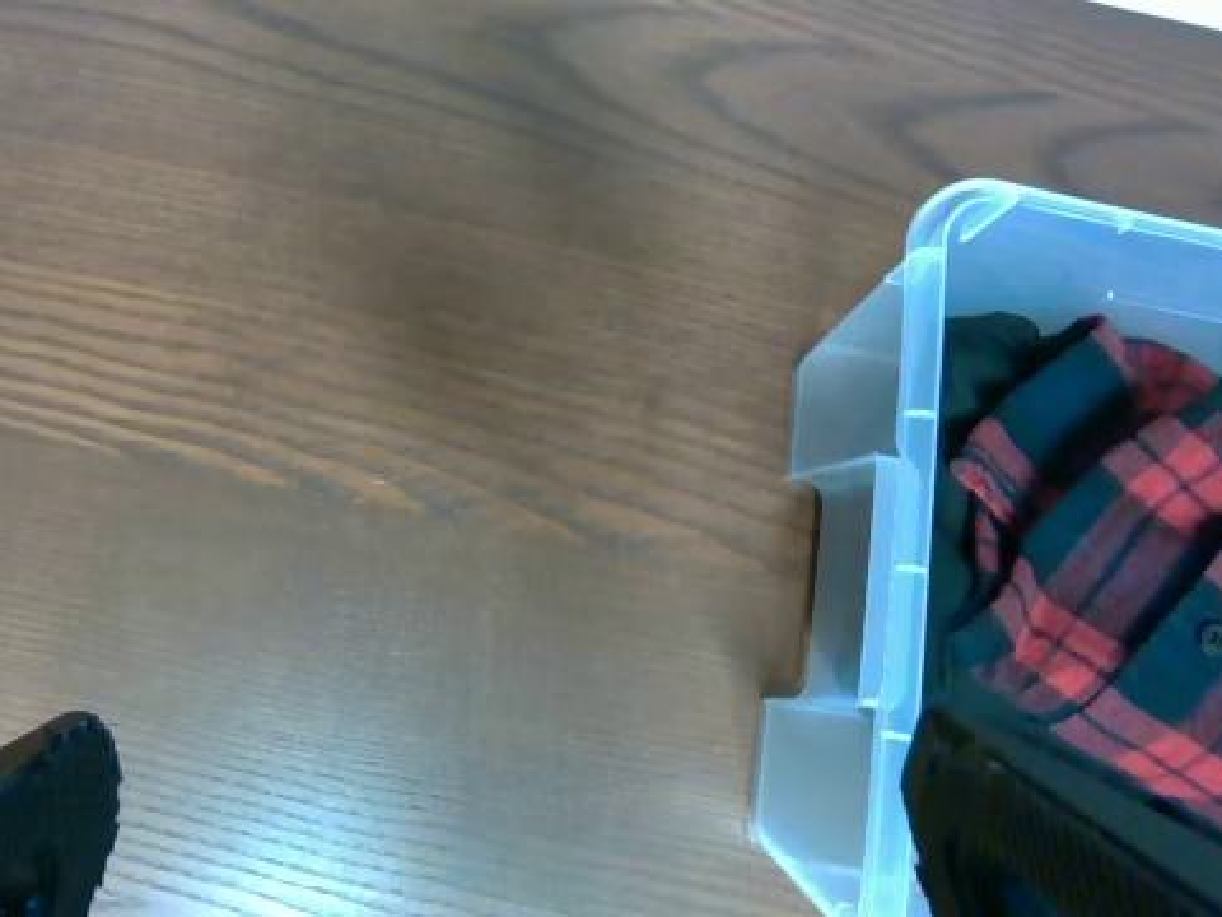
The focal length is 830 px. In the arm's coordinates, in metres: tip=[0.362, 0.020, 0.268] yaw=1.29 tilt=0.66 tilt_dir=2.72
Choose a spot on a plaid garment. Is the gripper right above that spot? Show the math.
Plaid garment: pixel (1129, 467)
Going straight down, the gripper lands at: (418, 661)
Offset right in the picture ~ 0.251 m
Offset up in the picture ~ 0.073 m
Picture right, in the arm's axes = (cos(yaw), sin(yaw)) = (cos(1.29), sin(1.29)) = (0.277, 0.961)
Picture up, in the arm's axes = (-sin(yaw), cos(yaw)) = (-0.961, 0.277)
Move = offset right * picture right + offset up * picture up = 0.251 * (0.277, 0.961) + 0.073 * (-0.961, 0.277) = (-0.001, 0.261) m
Target = tip + move = (0.362, 0.020) + (-0.001, 0.261) = (0.361, 0.281) m
Distance to move = sqrt((-0.001)**2 + 0.261**2) = 0.261 m
Lined up (within 0.02 m)? 0.261 >= 0.02, so no
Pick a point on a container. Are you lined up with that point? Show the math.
Container: pixel (1022, 250)
Going straight down, the gripper lands at: (418, 661)
Offset right in the picture ~ 0.214 m
Offset up in the picture ~ 0.152 m
Picture right, in the arm's axes = (cos(yaw), sin(yaw)) = (cos(1.29), sin(1.29)) = (0.277, 0.961)
Picture up, in the arm's axes = (-sin(yaw), cos(yaw)) = (-0.961, 0.277)
Move = offset right * picture right + offset up * picture up = 0.214 * (0.277, 0.961) + 0.152 * (-0.961, 0.277) = (-0.087, 0.248) m
Target = tip + move = (0.362, 0.020) + (-0.087, 0.248) = (0.275, 0.268) m
Distance to move = sqrt((-0.087)**2 + 0.248**2) = 0.263 m
Lined up (within 0.02 m)? 0.263 >= 0.02, so no
